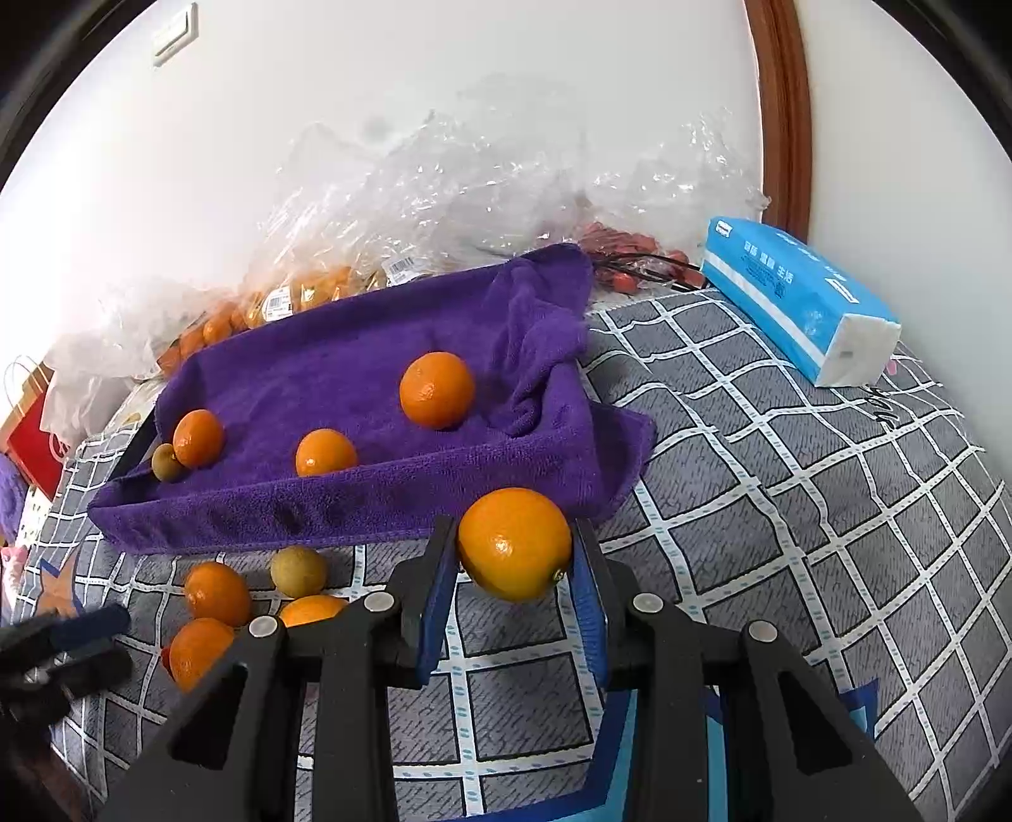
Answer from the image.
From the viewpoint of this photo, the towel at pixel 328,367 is 10.9 inches away.
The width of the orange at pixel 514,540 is 1.2 inches.
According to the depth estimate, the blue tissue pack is 6.3 inches from the camera.
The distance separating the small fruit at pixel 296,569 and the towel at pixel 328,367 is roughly 7.3 inches.
